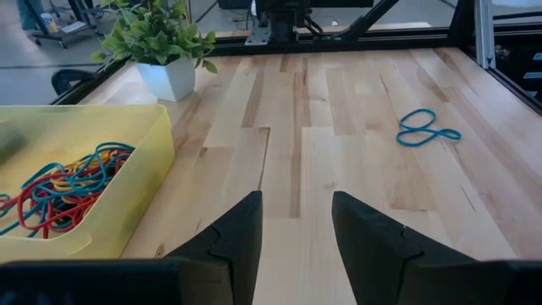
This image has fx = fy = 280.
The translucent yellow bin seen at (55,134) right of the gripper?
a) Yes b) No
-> b
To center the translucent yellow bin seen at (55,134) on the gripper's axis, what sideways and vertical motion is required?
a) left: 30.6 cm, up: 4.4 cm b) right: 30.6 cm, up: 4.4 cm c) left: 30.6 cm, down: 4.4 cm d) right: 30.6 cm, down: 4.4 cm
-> c
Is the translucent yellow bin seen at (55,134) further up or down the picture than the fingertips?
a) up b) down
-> a
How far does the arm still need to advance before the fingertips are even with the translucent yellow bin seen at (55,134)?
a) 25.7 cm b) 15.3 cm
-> a
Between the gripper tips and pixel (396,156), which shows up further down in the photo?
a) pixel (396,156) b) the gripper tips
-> b
